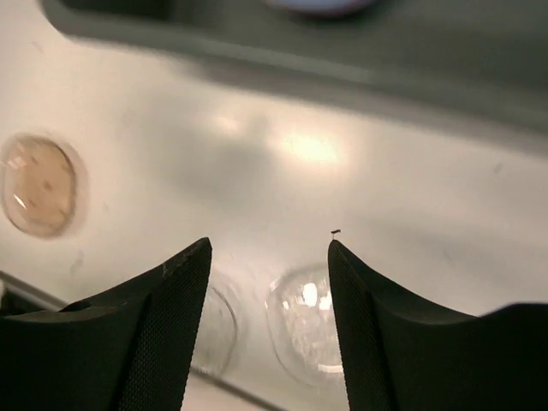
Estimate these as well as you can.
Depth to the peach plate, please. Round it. 50 cm, roughly.
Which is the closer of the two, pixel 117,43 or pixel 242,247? That's pixel 117,43.
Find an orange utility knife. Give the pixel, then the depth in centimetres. I can't see the orange utility knife here.
